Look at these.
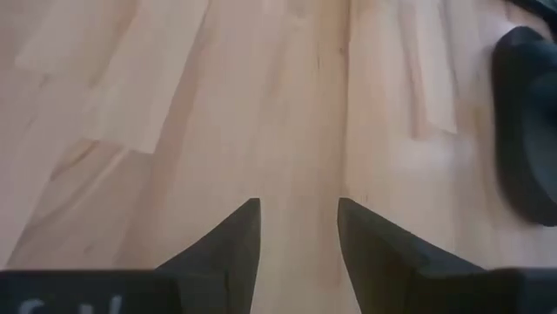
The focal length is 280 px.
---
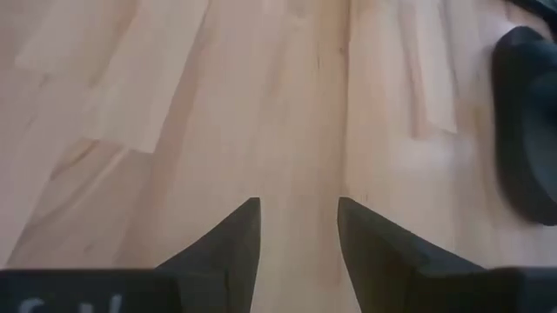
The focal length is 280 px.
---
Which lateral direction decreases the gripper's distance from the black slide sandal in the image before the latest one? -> Right.
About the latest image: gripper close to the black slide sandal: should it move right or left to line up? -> Right.
